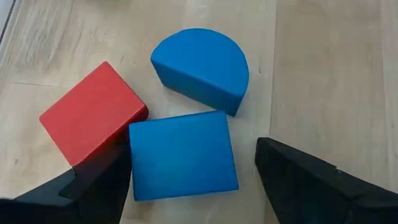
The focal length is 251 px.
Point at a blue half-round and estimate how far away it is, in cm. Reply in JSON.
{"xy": [203, 69], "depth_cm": 9.0}
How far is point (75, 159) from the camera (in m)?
0.095
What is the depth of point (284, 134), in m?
0.108
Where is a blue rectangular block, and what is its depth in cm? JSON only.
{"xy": [182, 155], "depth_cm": 8.9}
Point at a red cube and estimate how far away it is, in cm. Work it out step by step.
Pixel: (93, 113)
Endpoints: (54, 141), (129, 86)
Size in pixels = sqrt((129 - 54)^2 + (141 - 86)^2) = 93 px
Physical size: about 3.7 cm
Depth = focal length * physical size / size in pixels = 251 * 3.7 / 93 = 10.0 cm
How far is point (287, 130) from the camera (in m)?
0.108
